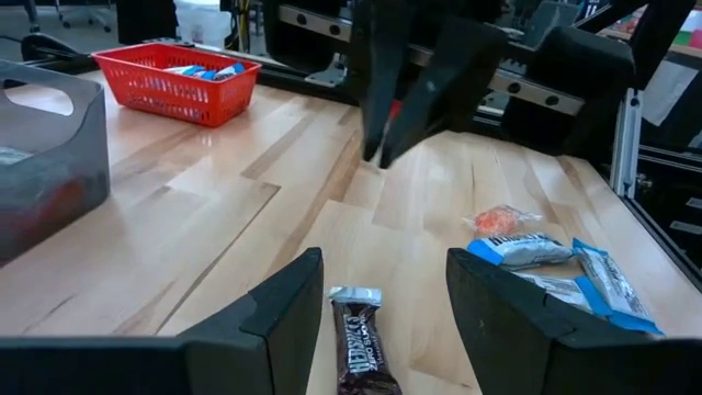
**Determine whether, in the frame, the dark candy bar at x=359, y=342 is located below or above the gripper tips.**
below

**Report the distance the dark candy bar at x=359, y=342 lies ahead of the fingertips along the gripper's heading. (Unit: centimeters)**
5.4

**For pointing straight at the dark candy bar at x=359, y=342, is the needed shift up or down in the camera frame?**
down

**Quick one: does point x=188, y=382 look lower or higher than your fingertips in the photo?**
lower

